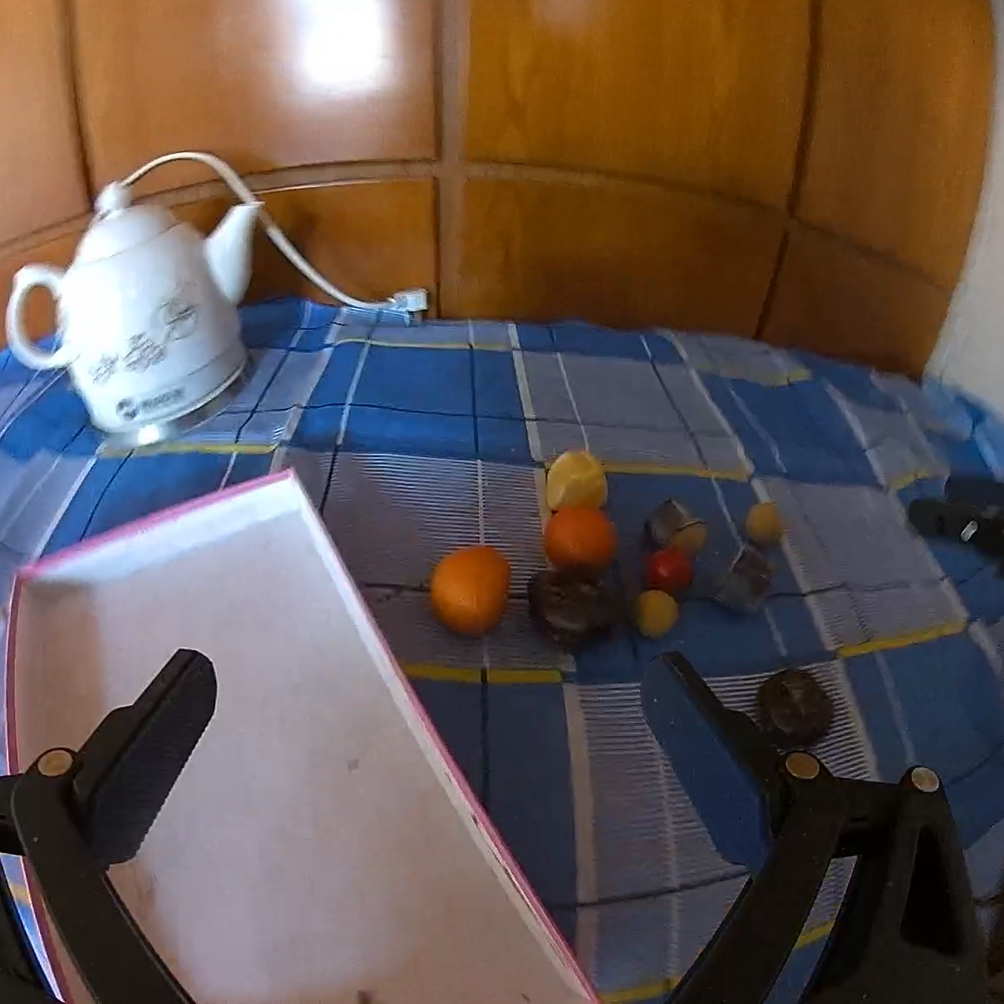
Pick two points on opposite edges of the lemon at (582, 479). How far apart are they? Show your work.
Physical span ≈ 3.8 cm
Endpoints: (545, 482), (605, 478)
Span in pixels = √((605 − 545)² + (482 − 478)²) = 60 px
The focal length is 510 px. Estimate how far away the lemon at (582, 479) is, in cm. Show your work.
Depth = focal length × physical span / span in pixels = 510 × 3.8 / 60 = 32.3 cm
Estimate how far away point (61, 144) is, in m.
0.341
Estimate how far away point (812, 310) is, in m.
0.472
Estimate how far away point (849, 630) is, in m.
0.234
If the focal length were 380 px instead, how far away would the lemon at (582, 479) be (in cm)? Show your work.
Depth = focal length × physical span / span in pixels = 380 × 3.8 / 60 = 24.1 cm
